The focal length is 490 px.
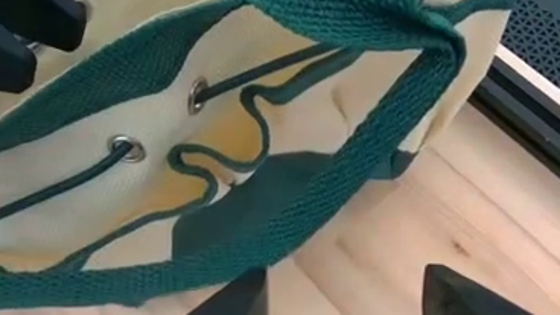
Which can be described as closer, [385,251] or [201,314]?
[201,314]

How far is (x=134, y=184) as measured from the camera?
0.441ft

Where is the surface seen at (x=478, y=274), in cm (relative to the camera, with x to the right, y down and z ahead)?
(9.8, 5.8, 23.5)

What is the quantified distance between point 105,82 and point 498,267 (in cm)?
20.1

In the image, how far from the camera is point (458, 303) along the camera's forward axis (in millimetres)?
84

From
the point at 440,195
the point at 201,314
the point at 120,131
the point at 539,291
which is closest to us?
the point at 201,314

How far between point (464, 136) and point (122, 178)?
0.644 feet

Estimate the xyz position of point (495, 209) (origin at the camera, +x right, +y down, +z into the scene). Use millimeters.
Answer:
(111, 27, 247)

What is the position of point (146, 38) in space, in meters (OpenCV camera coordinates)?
(-0.030, -0.027, 0.118)

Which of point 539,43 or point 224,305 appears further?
point 539,43

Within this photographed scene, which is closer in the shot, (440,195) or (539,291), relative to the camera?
(539,291)

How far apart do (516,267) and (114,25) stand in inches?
8.18

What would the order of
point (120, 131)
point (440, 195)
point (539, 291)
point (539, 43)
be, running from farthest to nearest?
point (539, 43) → point (440, 195) → point (539, 291) → point (120, 131)

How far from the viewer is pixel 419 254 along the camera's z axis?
9.59 inches

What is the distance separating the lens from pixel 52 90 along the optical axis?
4.63 inches

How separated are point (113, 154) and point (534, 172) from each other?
0.706 ft

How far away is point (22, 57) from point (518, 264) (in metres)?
0.23

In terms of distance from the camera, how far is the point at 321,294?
9.55 inches

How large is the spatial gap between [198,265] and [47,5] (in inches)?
3.00

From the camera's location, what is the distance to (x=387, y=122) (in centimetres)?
12.5

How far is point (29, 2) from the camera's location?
0.408ft

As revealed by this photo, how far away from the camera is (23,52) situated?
0.358ft

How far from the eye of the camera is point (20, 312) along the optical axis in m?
0.26
